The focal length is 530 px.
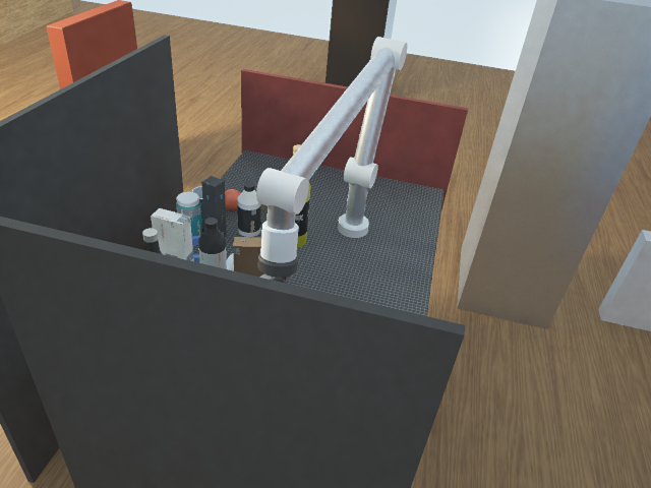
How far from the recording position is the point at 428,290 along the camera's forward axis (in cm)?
142.1

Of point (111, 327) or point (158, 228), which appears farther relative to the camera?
point (158, 228)

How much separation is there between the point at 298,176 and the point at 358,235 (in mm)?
596

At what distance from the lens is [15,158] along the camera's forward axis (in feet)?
4.079

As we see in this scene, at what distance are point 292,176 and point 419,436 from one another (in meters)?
0.511

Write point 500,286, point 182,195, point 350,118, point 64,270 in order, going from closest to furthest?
point 64,270, point 350,118, point 182,195, point 500,286

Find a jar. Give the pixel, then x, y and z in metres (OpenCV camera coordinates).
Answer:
[191, 208], at (-0.365, -0.096, 1.435)

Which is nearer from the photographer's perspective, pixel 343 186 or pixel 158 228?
pixel 158 228

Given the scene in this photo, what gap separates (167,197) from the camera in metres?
2.049

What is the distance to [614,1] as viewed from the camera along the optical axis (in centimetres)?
156.5

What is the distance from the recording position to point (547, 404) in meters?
1.996

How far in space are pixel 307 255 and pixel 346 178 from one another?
24.5 centimetres

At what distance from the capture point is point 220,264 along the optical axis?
4.318ft

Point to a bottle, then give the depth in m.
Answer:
(213, 245), 1.274 m

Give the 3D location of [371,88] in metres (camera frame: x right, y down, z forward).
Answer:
(0.111, -0.372, 1.261)

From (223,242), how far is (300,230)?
26.8 cm

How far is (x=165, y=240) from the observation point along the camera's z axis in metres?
1.345

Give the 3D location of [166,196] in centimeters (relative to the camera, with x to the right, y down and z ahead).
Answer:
(-61.7, -18.3, 203.8)

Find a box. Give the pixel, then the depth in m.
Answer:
[173, 234], 1.324 m

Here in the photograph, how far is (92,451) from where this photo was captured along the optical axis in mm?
1179
